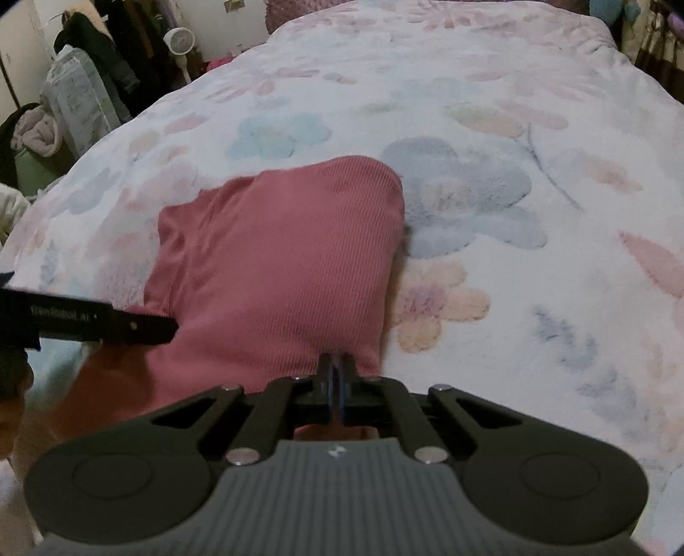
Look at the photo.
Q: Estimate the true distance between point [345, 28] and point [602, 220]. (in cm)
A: ~132.2 centimeters
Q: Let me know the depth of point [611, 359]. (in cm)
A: ~13.5 centimeters
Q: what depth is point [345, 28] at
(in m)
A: ~1.010 meters
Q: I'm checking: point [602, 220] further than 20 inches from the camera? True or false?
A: false
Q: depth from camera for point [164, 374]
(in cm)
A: ~15.8 centimeters
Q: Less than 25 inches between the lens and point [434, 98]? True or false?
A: true
